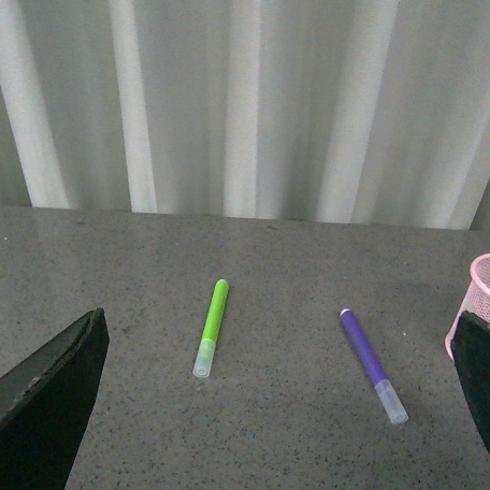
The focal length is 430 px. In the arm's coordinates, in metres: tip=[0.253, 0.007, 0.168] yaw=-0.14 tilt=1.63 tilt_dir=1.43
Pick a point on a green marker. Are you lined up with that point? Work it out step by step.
Green marker: pixel (205, 356)
Where the gripper would land if lowered vertically: below the image
Error right in the image ≈ -0.033 m
Error up in the image ≈ 0.233 m
Image right, in the arm's axes = (cos(yaw), sin(yaw)) = (cos(-0.14), sin(-0.14)) = (0.990, -0.140)
Image up, in the arm's axes = (-sin(yaw), cos(yaw)) = (0.140, 0.990)
Move = error right * image right + error up * image up = -0.033 * (0.990, -0.140) + 0.233 * (0.140, 0.990) = (0.000, 0.235) m
Target = tip + move = (0.253, 0.007) + (0.000, 0.235) = (0.253, 0.242) m
Length of the move = sqrt(0.000^2 + 0.235^2) = 0.235 m
Lined up (within 0.02 m)? 0.235 >= 0.02, so no
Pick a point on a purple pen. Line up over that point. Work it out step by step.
Purple pen: pixel (391, 403)
Where the gripper would land if lowered vertically: below the image
Error right in the image ≈ 0.132 m
Error up in the image ≈ 0.187 m
Image right, in the arm's axes = (cos(yaw), sin(yaw)) = (cos(-0.14), sin(-0.14)) = (0.990, -0.140)
Image up, in the arm's axes = (-sin(yaw), cos(yaw)) = (0.140, 0.990)
Move = error right * image right + error up * image up = 0.132 * (0.990, -0.140) + 0.187 * (0.140, 0.990) = (0.157, 0.167) m
Target = tip + move = (0.253, 0.007) + (0.157, 0.167) = (0.410, 0.174) m
Length of the move = sqrt(0.157^2 + 0.167^2) = 0.229 m
Lined up before moving (within 0.02 m)? 0.229 >= 0.02, so no
